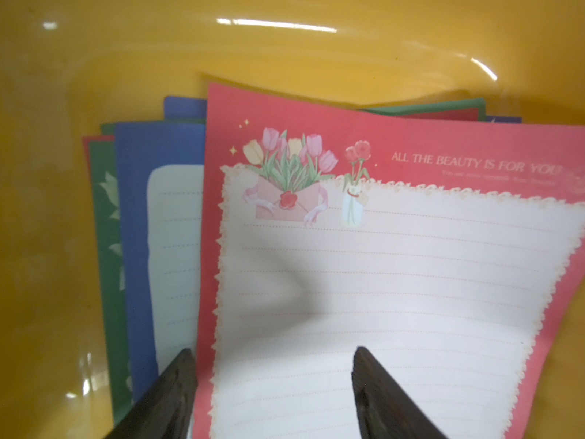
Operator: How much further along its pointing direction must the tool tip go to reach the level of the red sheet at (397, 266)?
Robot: 2.7 centimeters
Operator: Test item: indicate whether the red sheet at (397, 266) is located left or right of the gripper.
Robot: right
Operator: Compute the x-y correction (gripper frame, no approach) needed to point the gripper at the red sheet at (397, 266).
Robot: right 5.5 centimeters, up 2.0 centimeters
